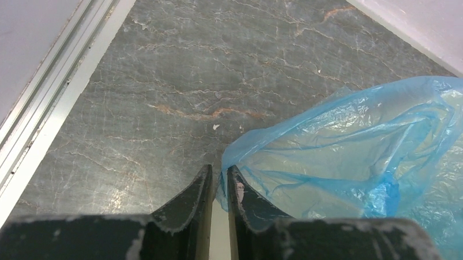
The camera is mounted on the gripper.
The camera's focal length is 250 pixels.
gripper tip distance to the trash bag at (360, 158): 8 centimeters
